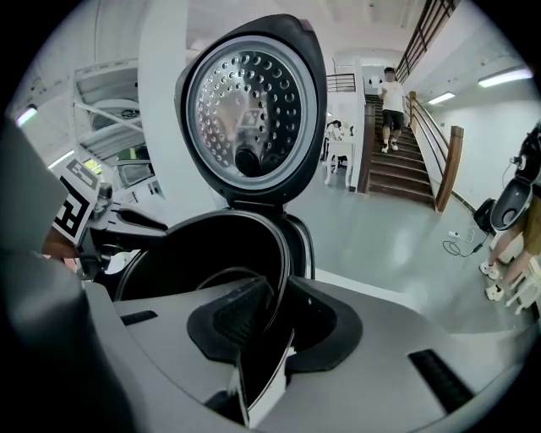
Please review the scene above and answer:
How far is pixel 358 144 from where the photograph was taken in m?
1.50

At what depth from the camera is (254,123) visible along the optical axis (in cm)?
15.3

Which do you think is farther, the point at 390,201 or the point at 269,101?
the point at 390,201

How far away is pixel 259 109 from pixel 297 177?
10.4cm

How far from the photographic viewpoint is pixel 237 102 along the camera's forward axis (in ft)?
0.46

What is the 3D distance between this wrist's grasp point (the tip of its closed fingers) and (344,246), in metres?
1.21

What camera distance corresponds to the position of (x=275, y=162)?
6.96 inches

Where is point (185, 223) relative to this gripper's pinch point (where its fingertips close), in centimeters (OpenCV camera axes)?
(-14.7, -3.9, 8.0)

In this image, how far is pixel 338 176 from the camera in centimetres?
257.3

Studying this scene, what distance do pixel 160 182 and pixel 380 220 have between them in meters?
2.06

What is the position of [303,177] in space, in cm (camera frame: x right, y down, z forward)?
(3.4, -4.9, 15.7)

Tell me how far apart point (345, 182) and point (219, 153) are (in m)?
2.57

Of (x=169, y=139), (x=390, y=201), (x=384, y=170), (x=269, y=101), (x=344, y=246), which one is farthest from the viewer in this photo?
(x=384, y=170)

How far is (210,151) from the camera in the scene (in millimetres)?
212

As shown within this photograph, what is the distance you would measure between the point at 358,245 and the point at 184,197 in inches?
57.22

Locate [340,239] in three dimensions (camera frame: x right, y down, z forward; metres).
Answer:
(0.629, 0.244, 1.180)

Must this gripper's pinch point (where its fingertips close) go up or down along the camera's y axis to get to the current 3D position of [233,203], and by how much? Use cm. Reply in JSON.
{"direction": "up", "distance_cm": 7.7}

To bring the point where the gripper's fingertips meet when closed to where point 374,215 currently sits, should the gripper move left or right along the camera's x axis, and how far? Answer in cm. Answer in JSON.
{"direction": "right", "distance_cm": 123.1}

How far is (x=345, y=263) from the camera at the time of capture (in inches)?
37.75

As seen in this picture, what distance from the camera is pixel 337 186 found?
2172 millimetres

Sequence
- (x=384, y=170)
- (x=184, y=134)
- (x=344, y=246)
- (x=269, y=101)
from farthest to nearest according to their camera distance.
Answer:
(x=384, y=170) → (x=344, y=246) → (x=184, y=134) → (x=269, y=101)

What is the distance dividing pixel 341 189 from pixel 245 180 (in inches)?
86.39

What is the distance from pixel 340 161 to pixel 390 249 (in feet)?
8.44

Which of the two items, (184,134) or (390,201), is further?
(390,201)

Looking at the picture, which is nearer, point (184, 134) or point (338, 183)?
point (184, 134)

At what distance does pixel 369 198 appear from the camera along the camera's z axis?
5.565 feet

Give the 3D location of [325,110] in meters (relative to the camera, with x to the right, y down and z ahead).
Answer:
(0.049, -0.105, 0.101)
